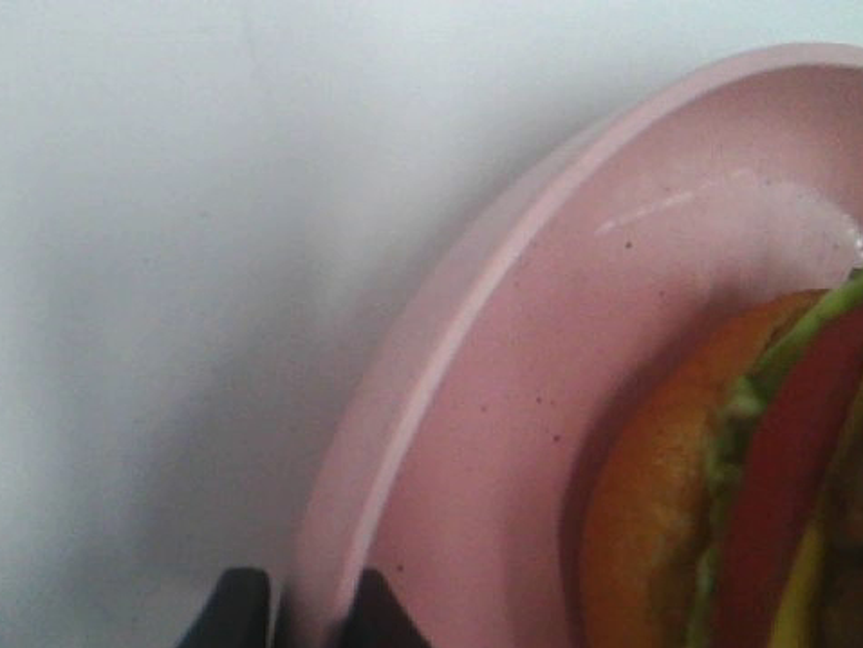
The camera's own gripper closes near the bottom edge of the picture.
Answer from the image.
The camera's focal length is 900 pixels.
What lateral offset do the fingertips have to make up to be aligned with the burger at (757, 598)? 6.0 cm to the right.
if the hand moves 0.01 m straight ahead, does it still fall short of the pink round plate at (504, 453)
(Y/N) Y.
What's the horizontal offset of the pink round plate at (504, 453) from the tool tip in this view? 3.2 cm to the right.
